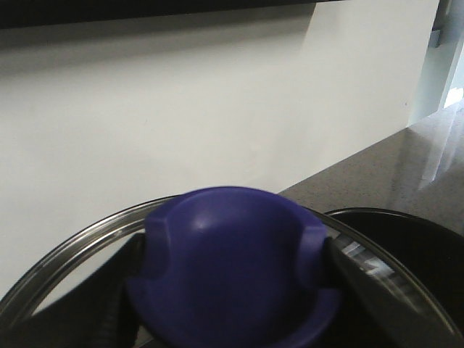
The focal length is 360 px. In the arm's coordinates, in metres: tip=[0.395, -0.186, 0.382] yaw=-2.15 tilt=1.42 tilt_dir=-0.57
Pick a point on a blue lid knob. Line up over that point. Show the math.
Blue lid knob: pixel (232, 264)
Spot straight below the gripper: (231, 261)
Error right in the picture ≈ 0.000 m
Error up in the picture ≈ -0.006 m
Picture right, in the arm's axes = (cos(yaw), sin(yaw)) = (cos(-2.15), sin(-2.15)) = (-0.547, -0.837)
Picture up, in the arm's axes = (-sin(yaw), cos(yaw)) = (0.837, -0.547)
Move = error right · picture right + error up · picture up = 0.000 · (-0.547, -0.837) + (-0.006) · (0.837, -0.547) = (-0.005, 0.003) m
Target = tip + move = (0.395, -0.186) + (-0.005, 0.003) = (0.390, -0.183) m
Length of the move = √((-0.005)² + 0.003²) = 0.006 m
Lined up to begin with (within 0.02 m)? 0.006 < 0.02, so yes
